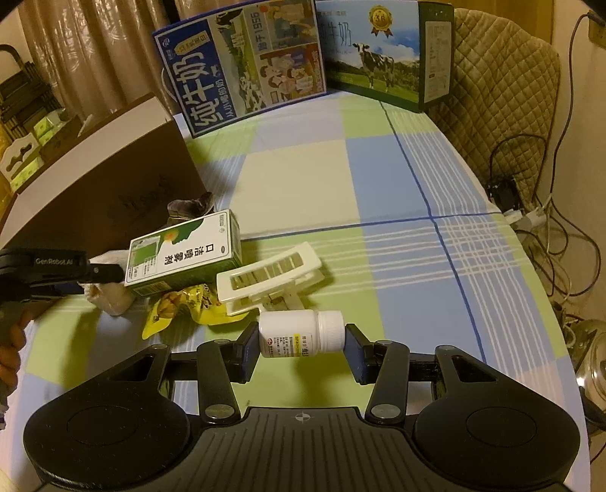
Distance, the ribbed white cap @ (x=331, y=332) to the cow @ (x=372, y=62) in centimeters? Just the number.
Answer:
47.9
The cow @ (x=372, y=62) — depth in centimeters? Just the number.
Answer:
39.9
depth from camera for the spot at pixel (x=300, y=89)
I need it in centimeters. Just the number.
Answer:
47.5
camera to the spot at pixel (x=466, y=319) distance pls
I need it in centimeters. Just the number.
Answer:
20.1
